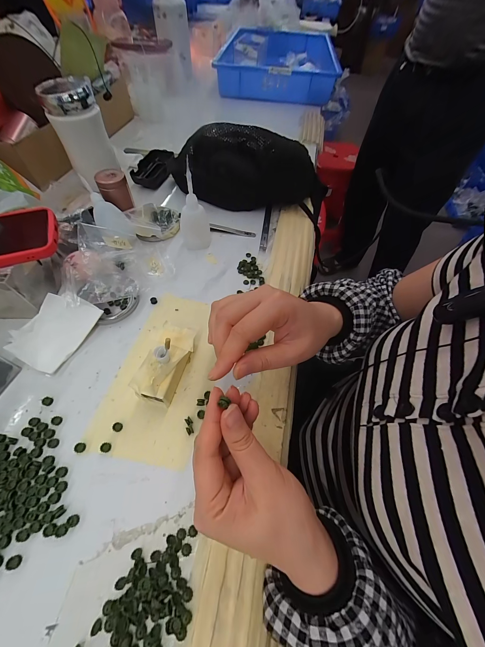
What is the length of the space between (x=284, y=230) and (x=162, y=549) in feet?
1.400

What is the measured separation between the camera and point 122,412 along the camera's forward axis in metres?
0.254

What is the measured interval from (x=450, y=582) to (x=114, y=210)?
1.640 ft

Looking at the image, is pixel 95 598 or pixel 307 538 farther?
pixel 95 598

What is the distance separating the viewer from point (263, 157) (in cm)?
39.1

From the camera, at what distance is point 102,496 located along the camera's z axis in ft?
0.718

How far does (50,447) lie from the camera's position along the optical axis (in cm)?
23.2

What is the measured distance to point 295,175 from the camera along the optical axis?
0.413 m

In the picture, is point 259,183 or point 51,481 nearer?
point 51,481

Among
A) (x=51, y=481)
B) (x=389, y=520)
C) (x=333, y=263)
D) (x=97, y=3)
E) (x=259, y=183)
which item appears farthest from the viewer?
(x=333, y=263)

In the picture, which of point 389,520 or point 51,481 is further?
point 51,481

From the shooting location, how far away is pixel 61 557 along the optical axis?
0.643 ft

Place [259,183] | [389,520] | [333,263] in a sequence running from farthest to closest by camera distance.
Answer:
[333,263] → [259,183] → [389,520]

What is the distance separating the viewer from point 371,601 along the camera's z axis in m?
0.159

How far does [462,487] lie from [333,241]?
1.520m

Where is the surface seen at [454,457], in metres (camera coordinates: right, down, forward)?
(0.140, 0.088, 0.164)

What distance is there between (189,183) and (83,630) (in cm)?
42.7

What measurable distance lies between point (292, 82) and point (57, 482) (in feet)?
3.302

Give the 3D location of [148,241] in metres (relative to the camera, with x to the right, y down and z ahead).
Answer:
(-0.153, -0.134, 0.391)

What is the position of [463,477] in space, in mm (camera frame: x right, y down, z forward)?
(139, 96, 156)

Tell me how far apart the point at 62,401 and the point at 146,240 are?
0.258 metres

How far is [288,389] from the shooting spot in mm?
275

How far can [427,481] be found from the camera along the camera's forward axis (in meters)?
0.170
